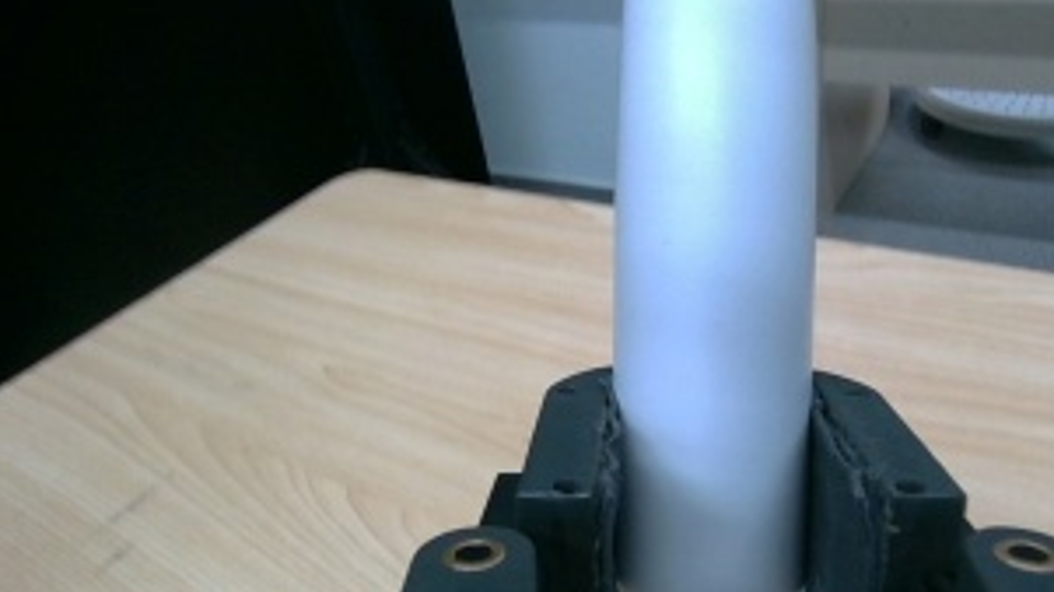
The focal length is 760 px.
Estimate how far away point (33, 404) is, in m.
0.375
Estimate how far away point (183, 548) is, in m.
0.291
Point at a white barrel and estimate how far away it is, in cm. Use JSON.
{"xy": [719, 120], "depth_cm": 8.4}
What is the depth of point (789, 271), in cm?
8.7
